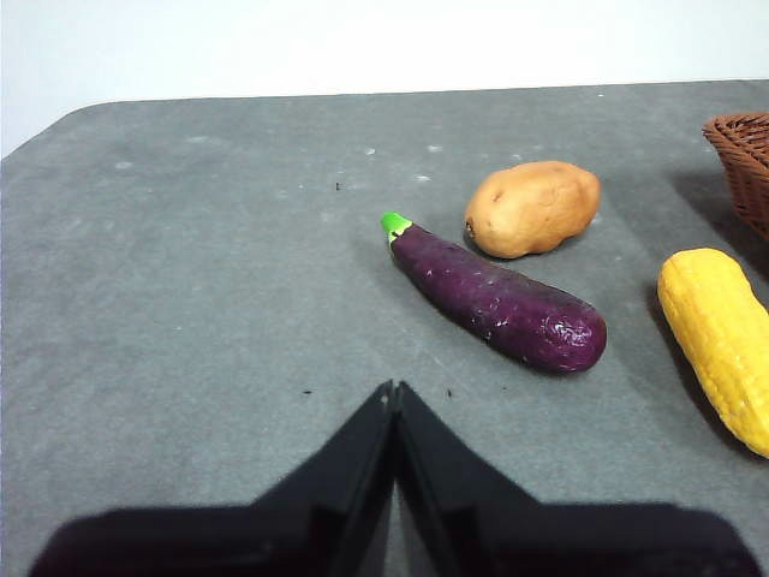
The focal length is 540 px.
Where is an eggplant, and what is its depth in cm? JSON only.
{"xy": [526, 319], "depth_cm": 26.9}
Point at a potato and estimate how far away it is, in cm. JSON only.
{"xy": [526, 207], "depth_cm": 34.9}
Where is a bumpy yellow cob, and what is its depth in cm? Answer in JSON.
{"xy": [716, 317], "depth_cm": 26.5}
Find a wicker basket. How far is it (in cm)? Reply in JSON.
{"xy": [738, 137], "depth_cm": 37.5}
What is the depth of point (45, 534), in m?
0.220
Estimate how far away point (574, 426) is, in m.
0.257
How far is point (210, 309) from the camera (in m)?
0.338
